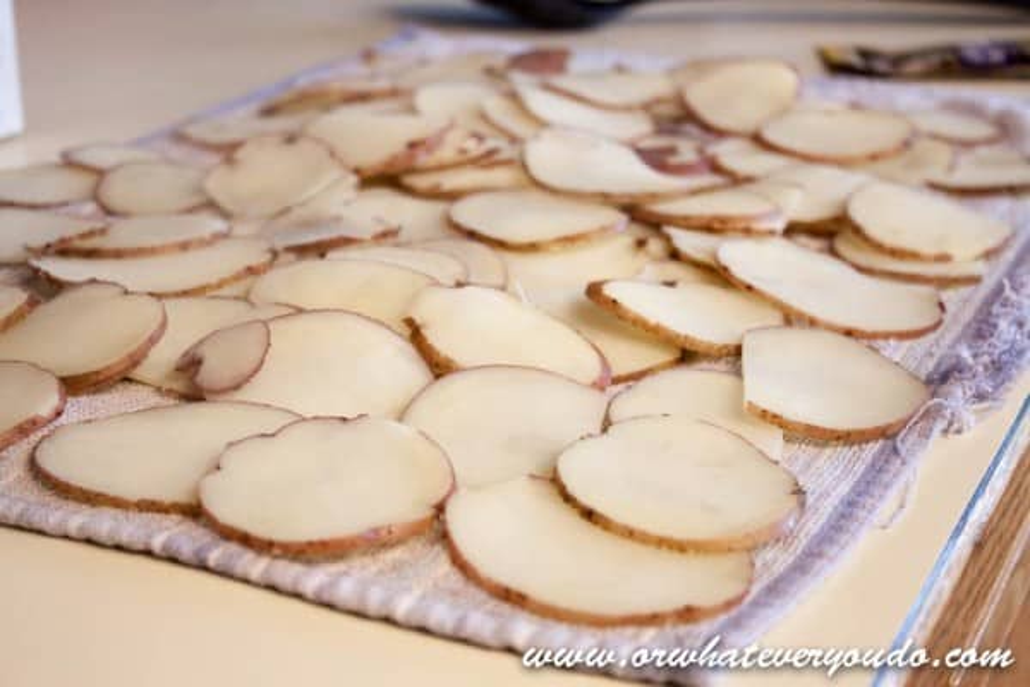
What is the maximum extent of the raw potato slice seen at 581,560 (centimetres)? Answer in JSON.
Answer:
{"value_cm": 7.0}
Could you estimate how far the raw potato slice seen at 581,560 is from the camera (centimetres)? Answer in JSON.
Answer:
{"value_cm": 55.0}
